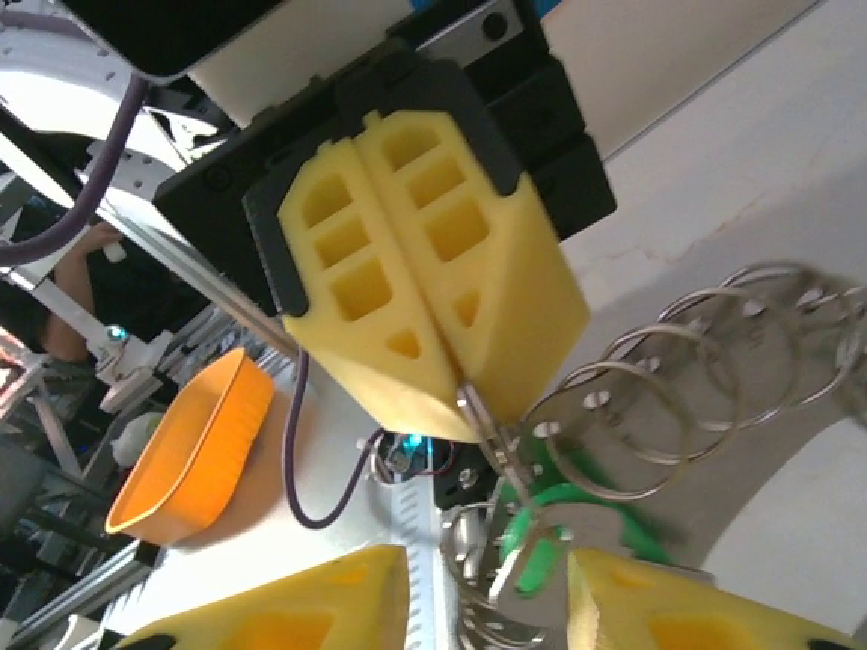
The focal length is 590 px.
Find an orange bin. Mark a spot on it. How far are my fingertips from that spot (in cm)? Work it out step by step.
Where the fingertips would meet: at (488, 573), depth: about 9.4 cm
Orange bin: at (183, 481), depth: about 61.2 cm
Forward = object depth - fingertip depth = 61.2 - 9.4 = 51.8 cm
Right of the fingertips: about -30.9 cm
Down from the fingertips: about 9.1 cm
Straight-line distance = sqrt(forward^2 + right^2 + down^2) = sqrt(51.8^2 + (-30.9)^2 + 9.1^2) = 61.0 cm
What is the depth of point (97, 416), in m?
3.610
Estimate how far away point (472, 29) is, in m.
0.141
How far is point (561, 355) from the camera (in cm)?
11.0
